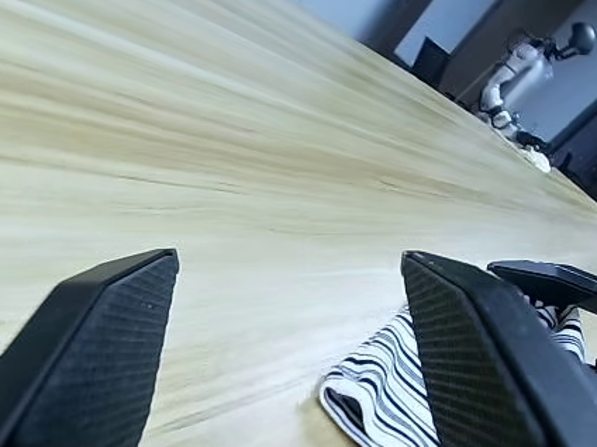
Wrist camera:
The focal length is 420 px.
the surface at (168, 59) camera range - 33 centimeters
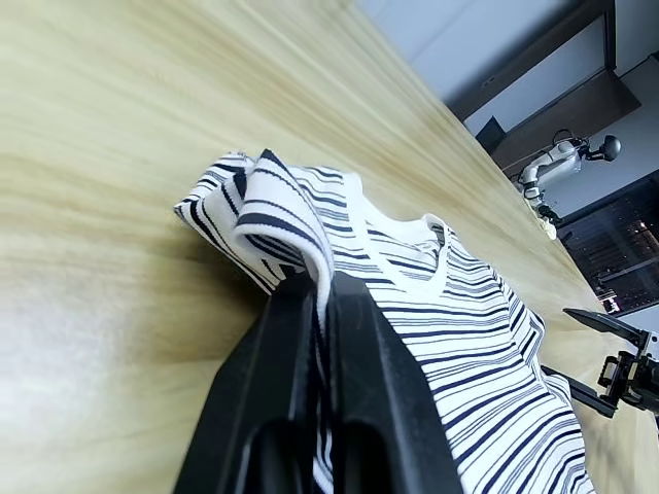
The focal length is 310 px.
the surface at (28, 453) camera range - 7 centimeters
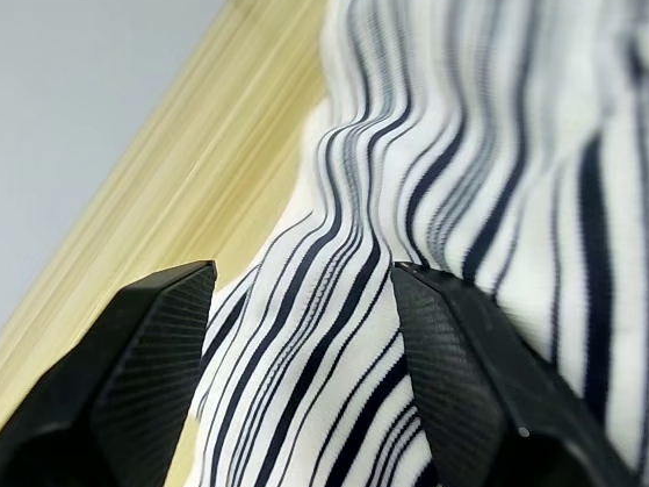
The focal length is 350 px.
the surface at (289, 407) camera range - 11 centimeters
